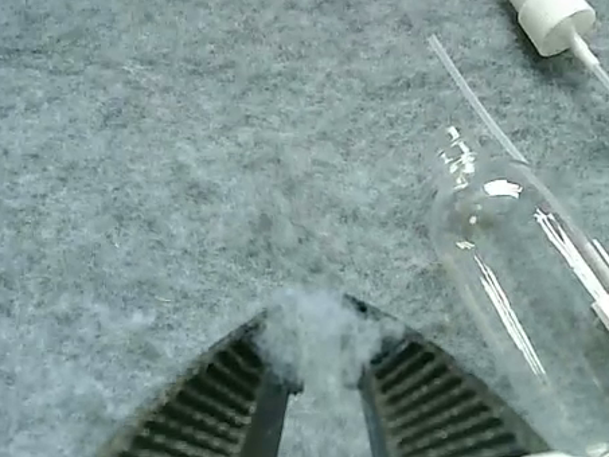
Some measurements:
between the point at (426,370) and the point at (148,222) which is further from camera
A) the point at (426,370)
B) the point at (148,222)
B
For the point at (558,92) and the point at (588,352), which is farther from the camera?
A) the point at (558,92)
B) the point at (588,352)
A
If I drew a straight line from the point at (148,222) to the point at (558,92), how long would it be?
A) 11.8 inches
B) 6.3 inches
B
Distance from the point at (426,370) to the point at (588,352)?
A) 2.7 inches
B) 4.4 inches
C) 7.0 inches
B
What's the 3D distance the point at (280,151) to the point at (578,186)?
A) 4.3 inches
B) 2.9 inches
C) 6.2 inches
A
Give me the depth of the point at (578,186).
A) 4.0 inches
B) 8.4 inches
B
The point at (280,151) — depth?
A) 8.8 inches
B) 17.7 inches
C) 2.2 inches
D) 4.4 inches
A
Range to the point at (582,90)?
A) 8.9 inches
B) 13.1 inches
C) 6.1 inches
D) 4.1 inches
A
